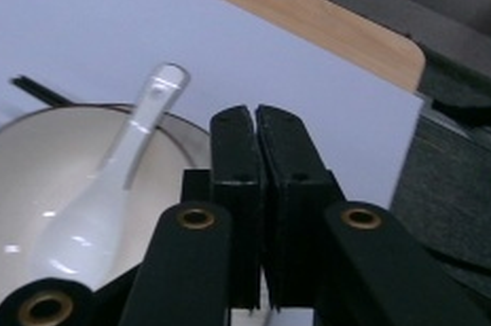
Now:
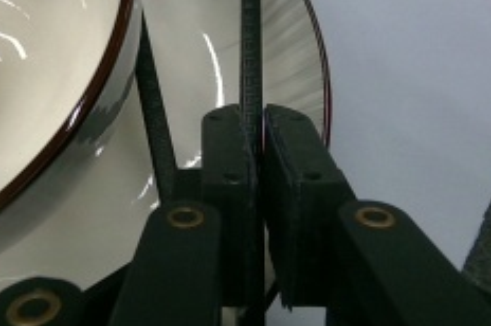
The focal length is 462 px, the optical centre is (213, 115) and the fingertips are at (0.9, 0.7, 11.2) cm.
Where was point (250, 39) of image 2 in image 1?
[237, 213]
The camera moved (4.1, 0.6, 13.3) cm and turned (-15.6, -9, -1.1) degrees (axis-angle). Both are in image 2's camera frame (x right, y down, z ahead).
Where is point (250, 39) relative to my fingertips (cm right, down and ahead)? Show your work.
Same point in image 1: (237, 213)
Lens distortion: small
With the camera's turn undone = (237, 213) rotated by (15.6, 9, 1.1) degrees = (309, 87)
Disparity in x = 309 - 250 = 59 px
Pixels from centre = 309 - 213 = 96 px
Depth = (focal length * move right - pixels from centre * move ahead) / disparity = (462 * 4.1 - 96 * 13.3) / 59 = (1894.2 - 1276.8) / 59 = 617.4 / 59 = 10.5 cm
Right of the camera = (x - centre x) * depth / focal length = (250 - 213) * 10.5 / 462 = 0.8 cm
Down from the camera = (y - centre y) * depth / focal length = (39 - 115) * 10.5 / 462 = -1.7 cm
Offset = (right, down, depth) - fingertips = (0.8, -1.7, 10.5) - (0.9, 0.7, 11.2) = (-0.1, -2.4, -0.7) cm
If I closed now, would that point be between the fingertips? no
